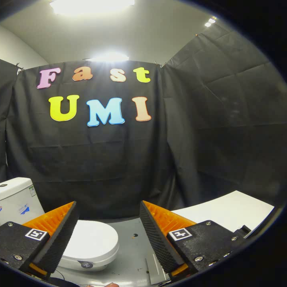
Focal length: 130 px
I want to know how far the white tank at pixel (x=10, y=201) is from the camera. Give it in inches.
10.5 in or so.
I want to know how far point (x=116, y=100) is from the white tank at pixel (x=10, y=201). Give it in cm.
About 126.2 cm, straight-line.
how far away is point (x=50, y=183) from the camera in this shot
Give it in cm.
93.0 cm.
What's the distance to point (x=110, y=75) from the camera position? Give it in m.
Its depth is about 1.249 m.
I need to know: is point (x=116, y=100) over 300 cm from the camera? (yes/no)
No.
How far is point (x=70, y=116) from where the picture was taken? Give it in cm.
I'd estimate 108.4 cm.
